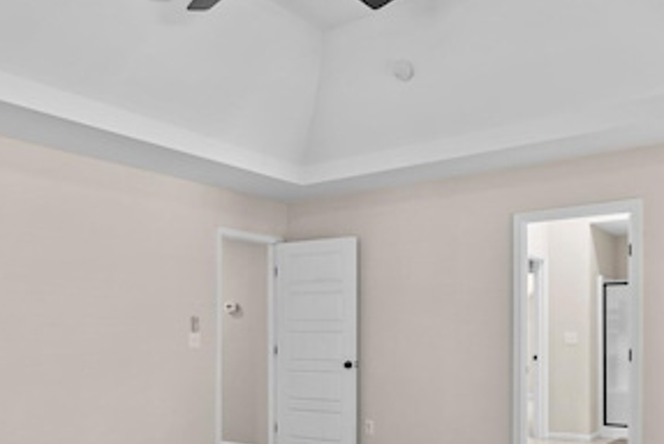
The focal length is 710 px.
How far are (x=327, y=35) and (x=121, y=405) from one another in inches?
118

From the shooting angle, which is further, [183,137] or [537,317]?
[537,317]

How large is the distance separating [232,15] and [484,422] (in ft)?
11.6

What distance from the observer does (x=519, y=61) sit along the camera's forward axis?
15.9 feet

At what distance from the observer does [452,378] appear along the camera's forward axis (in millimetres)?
5806

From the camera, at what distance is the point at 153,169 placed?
538 cm

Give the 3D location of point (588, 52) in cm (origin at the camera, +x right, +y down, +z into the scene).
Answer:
(148, -97, 467)

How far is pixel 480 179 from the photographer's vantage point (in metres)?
5.94

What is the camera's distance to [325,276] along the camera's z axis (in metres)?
6.40

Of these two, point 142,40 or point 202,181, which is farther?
point 202,181

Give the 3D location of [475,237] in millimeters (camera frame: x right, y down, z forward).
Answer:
(1104, 151, 5877)

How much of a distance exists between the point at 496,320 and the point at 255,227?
2.24 m

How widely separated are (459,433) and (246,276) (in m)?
2.59

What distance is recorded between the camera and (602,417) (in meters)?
8.64

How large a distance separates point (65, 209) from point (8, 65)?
1174 mm

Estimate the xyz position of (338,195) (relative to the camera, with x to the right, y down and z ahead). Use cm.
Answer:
(3, -21, 659)

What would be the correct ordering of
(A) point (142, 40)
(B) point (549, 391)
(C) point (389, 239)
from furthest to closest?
(B) point (549, 391) > (C) point (389, 239) > (A) point (142, 40)

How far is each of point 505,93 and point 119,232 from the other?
281 cm

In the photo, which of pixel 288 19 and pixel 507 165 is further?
pixel 507 165

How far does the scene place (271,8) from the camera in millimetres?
4647

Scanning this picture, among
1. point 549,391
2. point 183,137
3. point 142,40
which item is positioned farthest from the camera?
point 549,391

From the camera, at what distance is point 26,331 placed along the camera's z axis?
4.32m

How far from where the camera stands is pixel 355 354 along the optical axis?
6.19 meters
